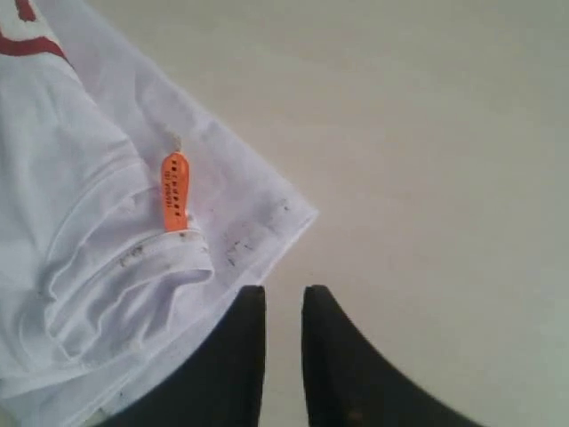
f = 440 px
Query: How far is the spot at pixel column 421, row 137 from where the picture was taken? Answer in a sentence.
Result: Its depth is about 30.3 cm.
Query: Where in the image can you see a soft white cotton T-shirt?
Result: column 99, row 268
Query: Judge whether the small orange cloth tag lies more than 20 cm away from the camera. (yes/no)
Result: yes
Query: Where in the image can you see the smooth pale beige table?
Result: column 427, row 133
Query: What's the distance to the spot at pixel column 127, row 33 from the camera position? Tell me briefly.
Result: 32.9 cm or so.
